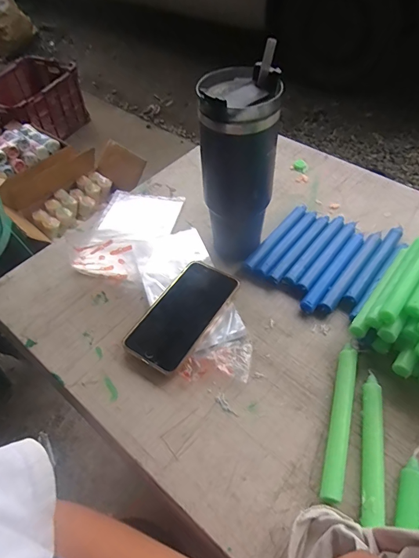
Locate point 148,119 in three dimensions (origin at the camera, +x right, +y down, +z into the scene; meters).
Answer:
(-0.351, -0.917, 2.225)

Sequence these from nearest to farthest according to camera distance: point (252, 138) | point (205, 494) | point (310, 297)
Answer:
1. point (205, 494)
2. point (252, 138)
3. point (310, 297)

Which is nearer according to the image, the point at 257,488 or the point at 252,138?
the point at 257,488

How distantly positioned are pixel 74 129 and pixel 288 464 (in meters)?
2.10

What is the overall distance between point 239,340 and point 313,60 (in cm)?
213.0

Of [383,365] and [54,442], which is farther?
[54,442]

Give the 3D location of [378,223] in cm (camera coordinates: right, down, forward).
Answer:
(25.7, -8.5, 59.0)

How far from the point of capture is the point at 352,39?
2002 millimetres

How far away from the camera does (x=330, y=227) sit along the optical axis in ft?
1.87

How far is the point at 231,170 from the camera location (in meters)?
0.45

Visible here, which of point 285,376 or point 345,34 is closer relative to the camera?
point 285,376

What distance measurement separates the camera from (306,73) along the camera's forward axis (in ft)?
7.00

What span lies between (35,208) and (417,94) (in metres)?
1.95

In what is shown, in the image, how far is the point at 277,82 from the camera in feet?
1.35

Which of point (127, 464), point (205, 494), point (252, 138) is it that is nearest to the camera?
point (205, 494)

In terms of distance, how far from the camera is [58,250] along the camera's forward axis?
563 millimetres

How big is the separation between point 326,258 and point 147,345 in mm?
268

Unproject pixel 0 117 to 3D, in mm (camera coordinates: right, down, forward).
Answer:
(-926, -716, 1718)

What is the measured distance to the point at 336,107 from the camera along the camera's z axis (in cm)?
210.9

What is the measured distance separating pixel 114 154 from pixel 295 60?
1.25 m

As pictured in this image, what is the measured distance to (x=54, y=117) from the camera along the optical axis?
6.424 feet

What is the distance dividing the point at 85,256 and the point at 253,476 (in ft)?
1.04

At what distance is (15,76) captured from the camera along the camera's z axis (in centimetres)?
201.0
